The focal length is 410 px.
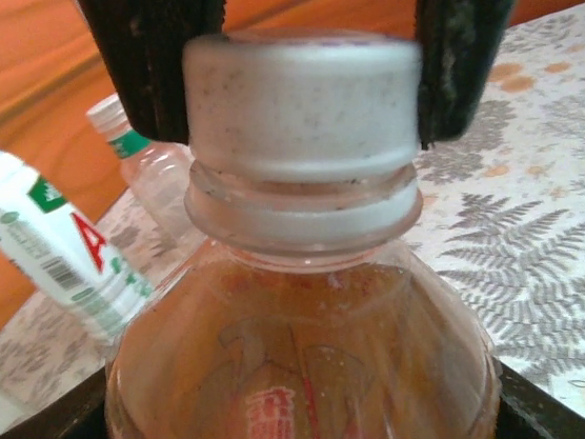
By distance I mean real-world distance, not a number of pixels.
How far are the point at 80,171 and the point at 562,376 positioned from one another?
26.32 inches

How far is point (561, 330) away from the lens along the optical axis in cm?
20.5

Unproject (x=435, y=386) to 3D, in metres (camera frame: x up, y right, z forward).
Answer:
(-0.026, 0.022, 0.063)

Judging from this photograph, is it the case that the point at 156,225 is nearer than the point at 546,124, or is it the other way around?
the point at 546,124

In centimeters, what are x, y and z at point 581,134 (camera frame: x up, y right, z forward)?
(6.5, 21.9, 30.6)

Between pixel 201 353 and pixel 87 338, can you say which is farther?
pixel 87 338

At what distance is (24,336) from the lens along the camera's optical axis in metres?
0.442

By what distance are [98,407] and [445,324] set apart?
5.9 centimetres

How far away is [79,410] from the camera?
0.062m

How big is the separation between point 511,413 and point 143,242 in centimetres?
47.7

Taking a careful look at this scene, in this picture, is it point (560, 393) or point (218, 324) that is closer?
point (218, 324)

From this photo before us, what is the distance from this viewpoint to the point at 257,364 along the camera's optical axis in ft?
0.209

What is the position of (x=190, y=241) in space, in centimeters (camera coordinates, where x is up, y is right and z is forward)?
(-2.3, -10.6, 43.0)

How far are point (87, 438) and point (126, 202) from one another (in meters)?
0.606

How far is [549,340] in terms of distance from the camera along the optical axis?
203mm

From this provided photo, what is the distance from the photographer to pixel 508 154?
325mm

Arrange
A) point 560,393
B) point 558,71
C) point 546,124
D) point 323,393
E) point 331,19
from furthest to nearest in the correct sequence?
point 331,19
point 558,71
point 546,124
point 560,393
point 323,393

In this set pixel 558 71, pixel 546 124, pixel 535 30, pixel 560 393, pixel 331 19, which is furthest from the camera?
pixel 331 19

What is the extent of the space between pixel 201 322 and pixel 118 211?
59.1cm

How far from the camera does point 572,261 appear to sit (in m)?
0.231

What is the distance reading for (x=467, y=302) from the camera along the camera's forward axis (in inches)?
9.47

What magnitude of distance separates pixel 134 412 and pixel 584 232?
0.268 meters

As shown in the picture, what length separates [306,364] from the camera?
2.49 inches
